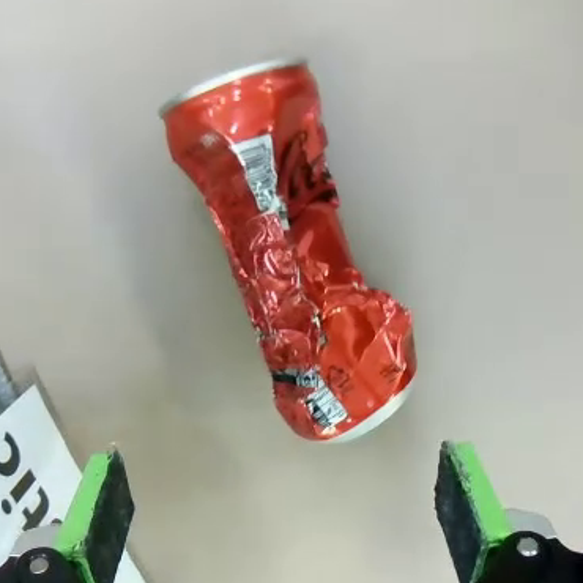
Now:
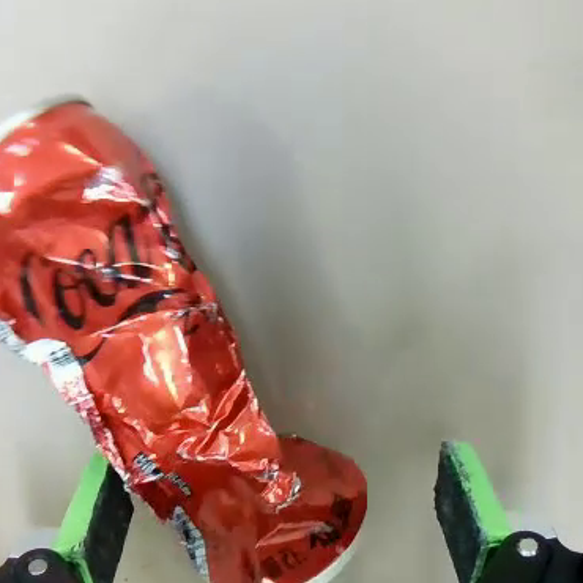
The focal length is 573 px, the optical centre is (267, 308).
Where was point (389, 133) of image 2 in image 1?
[424, 35]
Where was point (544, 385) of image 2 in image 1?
[559, 195]
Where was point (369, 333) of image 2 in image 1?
[438, 175]
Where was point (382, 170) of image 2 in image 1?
[424, 62]
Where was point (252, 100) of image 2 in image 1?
[328, 26]
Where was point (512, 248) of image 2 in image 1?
[519, 102]
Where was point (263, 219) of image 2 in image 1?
[354, 108]
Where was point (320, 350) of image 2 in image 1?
[409, 192]
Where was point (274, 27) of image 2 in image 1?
out of view
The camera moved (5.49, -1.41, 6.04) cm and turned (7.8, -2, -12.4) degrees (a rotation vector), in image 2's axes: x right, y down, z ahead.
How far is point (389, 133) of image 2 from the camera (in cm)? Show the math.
Same point in image 1: (424, 35)
Lens distortion: too large to triangulate
Estimated depth ≈ 15.8 cm
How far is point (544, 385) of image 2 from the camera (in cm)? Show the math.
Same point in image 1: (559, 195)
Lens distortion: too large to triangulate
Estimated depth ≈ 17.1 cm
